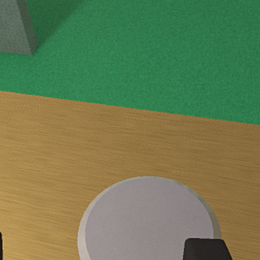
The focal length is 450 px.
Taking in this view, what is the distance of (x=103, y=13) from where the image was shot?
6.159 ft

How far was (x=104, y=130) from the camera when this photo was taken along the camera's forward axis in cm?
40.8

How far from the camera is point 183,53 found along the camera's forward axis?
1.683 metres

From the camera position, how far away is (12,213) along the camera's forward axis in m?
0.356

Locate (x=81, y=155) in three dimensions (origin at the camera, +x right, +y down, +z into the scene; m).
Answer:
(-0.042, 0.022, 0.391)

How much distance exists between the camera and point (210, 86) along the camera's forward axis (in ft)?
5.121

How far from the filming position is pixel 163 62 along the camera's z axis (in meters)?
1.656

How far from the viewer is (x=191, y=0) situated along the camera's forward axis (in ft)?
6.217

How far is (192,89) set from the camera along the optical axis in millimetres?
1558

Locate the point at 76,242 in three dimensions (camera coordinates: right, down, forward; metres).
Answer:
(-0.041, 0.085, 0.337)
